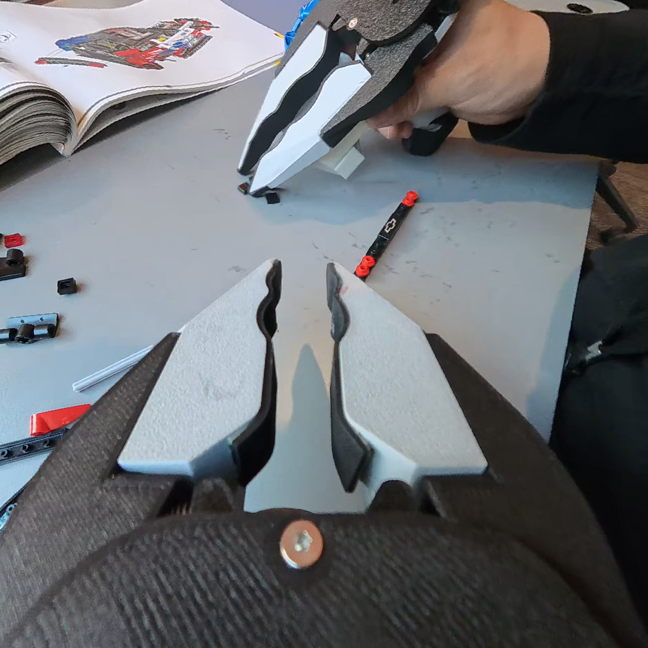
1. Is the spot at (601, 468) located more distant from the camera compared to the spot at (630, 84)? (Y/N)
N
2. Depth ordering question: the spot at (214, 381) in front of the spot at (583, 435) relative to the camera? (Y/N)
Y
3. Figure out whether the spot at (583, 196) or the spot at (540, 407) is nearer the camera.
spot at (540, 407)
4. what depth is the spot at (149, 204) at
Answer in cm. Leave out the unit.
22.5
